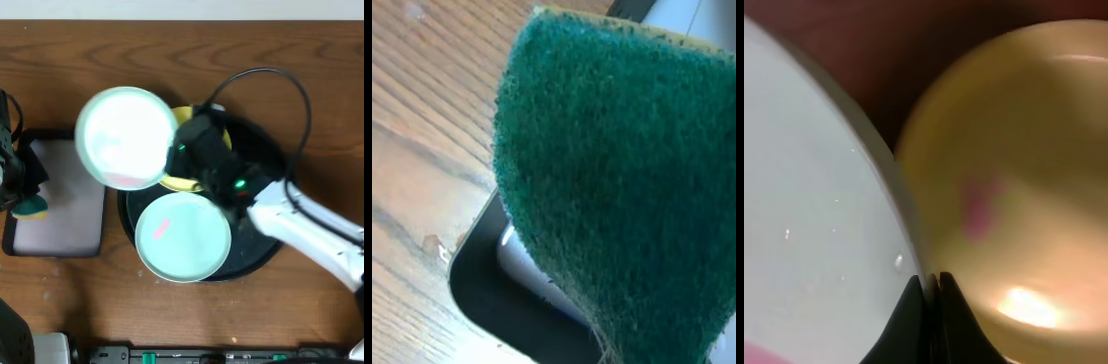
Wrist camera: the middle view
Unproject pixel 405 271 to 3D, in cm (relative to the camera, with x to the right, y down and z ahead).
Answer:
(-8.0, 5.0, 26.9)

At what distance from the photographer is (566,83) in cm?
7.0

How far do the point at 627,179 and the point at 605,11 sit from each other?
157 mm

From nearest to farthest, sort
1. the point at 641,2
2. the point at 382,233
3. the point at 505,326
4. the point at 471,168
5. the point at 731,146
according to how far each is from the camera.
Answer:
the point at 731,146 < the point at 641,2 < the point at 505,326 < the point at 471,168 < the point at 382,233

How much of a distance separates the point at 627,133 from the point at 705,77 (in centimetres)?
1.5

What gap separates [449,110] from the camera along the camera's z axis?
237 millimetres

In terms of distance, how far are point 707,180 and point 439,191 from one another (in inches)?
7.97

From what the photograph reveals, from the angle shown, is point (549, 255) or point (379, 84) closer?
point (549, 255)

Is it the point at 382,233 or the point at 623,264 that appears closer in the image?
the point at 623,264

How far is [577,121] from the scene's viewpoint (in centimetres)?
6.9

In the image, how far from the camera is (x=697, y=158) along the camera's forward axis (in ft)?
0.21

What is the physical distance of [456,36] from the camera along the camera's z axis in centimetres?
22.6

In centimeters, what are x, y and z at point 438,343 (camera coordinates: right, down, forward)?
(-6.6, 9.5, 27.8)

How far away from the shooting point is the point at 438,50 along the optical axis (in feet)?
0.76

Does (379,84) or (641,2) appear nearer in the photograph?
(641,2)

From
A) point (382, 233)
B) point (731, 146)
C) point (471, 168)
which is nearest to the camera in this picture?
point (731, 146)

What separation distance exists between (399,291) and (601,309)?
0.23 metres

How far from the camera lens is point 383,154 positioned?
253 millimetres

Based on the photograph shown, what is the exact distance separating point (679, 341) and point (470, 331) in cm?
22.2

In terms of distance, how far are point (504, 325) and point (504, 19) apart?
0.468 ft

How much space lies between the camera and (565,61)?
70mm

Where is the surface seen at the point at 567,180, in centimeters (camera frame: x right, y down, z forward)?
(0.2, 0.0, 7.0)

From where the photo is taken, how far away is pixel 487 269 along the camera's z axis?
0.24m
